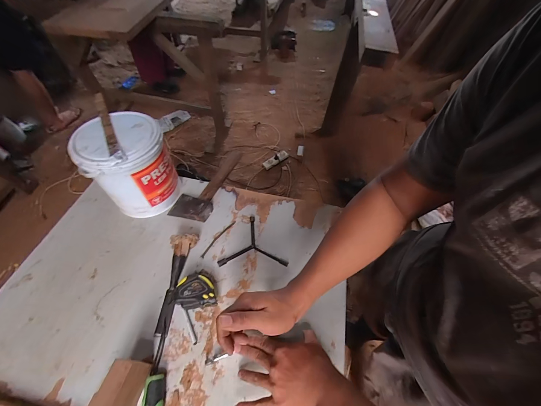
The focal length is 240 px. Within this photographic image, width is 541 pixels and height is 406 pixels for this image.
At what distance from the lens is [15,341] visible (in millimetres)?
445

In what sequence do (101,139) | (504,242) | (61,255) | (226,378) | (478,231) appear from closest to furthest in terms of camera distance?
(504,242)
(478,231)
(226,378)
(101,139)
(61,255)

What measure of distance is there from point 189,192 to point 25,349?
17.79 inches

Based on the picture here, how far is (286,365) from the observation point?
0.36 meters

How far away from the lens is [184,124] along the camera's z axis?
183.7cm

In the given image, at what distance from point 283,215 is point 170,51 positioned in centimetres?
113.9

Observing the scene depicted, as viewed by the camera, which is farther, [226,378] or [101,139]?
[101,139]

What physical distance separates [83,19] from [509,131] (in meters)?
1.77

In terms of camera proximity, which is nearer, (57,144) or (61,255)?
(61,255)

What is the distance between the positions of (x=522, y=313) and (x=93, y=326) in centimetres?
64.7

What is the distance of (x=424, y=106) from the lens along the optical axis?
135.7 cm

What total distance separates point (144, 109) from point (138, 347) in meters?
1.77

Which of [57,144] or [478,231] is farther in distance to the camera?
[57,144]

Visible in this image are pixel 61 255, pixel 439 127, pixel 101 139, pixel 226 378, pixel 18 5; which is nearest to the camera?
pixel 439 127

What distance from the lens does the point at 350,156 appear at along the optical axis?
1.64m

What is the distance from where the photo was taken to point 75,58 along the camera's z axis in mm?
1387

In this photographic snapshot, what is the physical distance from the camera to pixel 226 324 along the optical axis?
31.9 centimetres

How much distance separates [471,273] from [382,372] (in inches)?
18.56

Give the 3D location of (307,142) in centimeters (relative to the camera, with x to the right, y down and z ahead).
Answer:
(26.2, -42.5, 167.2)

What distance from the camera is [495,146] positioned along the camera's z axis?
20.3 cm

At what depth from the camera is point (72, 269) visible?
0.53 meters

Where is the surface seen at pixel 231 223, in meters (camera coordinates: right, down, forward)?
(-0.105, 0.054, 0.628)

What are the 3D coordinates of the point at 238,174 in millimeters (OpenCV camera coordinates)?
(-225, -201, 1673)
